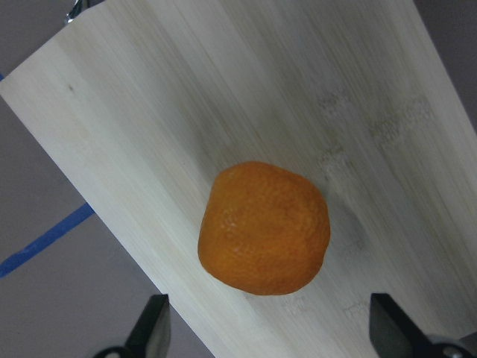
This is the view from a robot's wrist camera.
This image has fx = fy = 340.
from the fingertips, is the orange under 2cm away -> No.
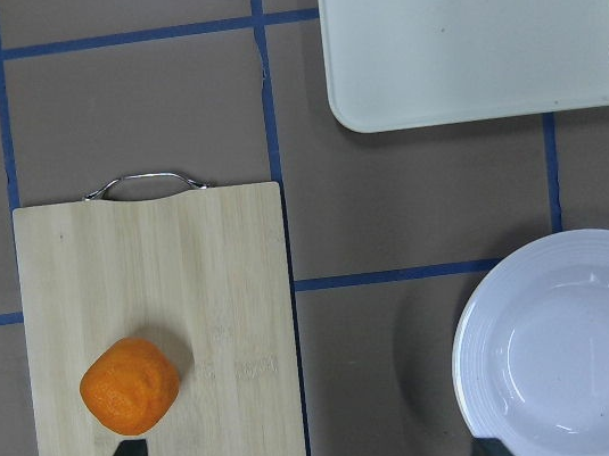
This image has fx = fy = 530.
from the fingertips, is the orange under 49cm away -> Yes.
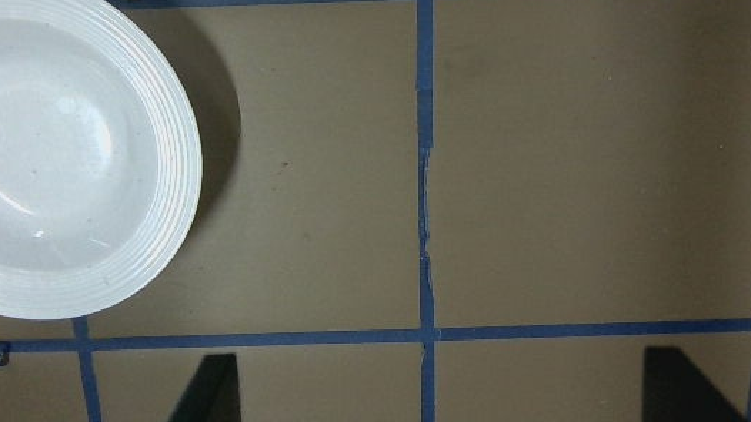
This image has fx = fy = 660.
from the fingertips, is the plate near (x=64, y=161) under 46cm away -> Yes.
